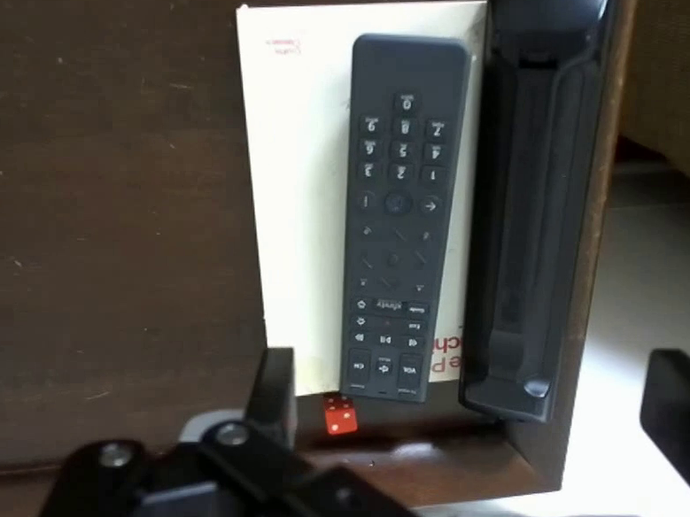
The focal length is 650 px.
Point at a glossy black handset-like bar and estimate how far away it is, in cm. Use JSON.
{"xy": [533, 194], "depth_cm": 27.3}
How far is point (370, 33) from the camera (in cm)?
24.9
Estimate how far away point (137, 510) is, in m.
0.100
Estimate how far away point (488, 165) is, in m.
0.278
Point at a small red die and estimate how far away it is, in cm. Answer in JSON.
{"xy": [340, 415], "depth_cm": 34.6}
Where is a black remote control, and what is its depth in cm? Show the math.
Pixel: (401, 219)
Edges: (345, 213), (449, 222)
Size in the image = √((449 - 345)² + (222 - 213)²) = 104 px
Physical size ≈ 4.5 cm
Depth = focal length × physical size / size in the image = 650 × 4.5 / 104 = 28.1 cm
